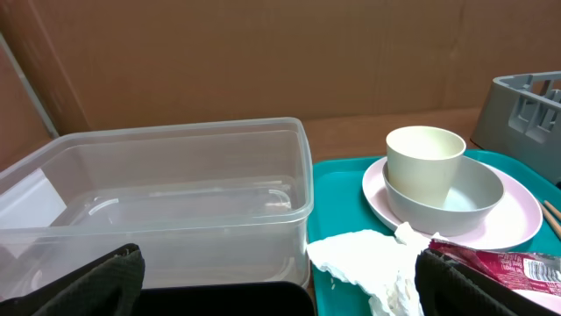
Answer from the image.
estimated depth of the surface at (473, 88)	22.6in.
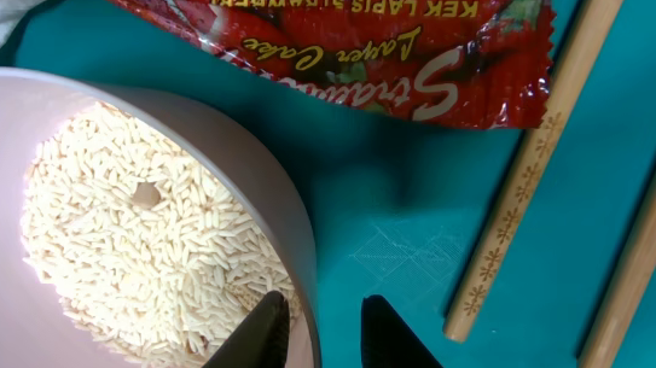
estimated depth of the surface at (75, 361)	5.2in.
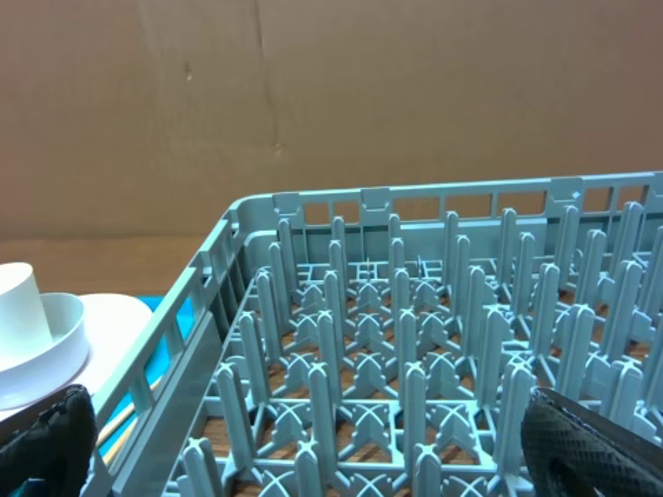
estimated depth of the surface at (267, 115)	22.4in.
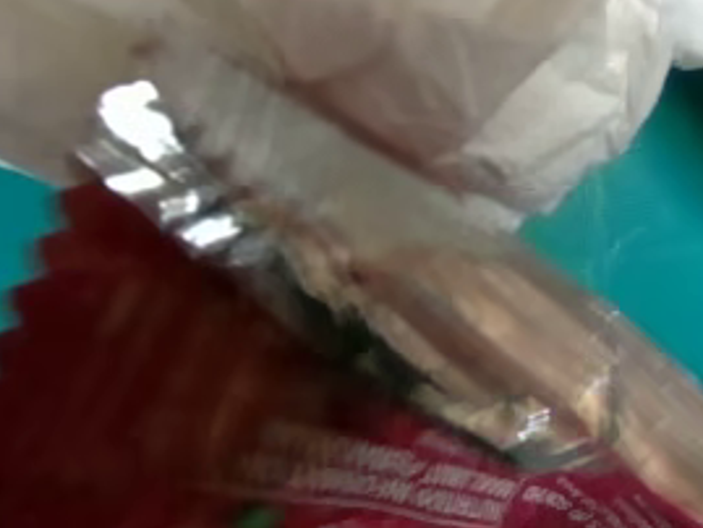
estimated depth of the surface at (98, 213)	3.2in.
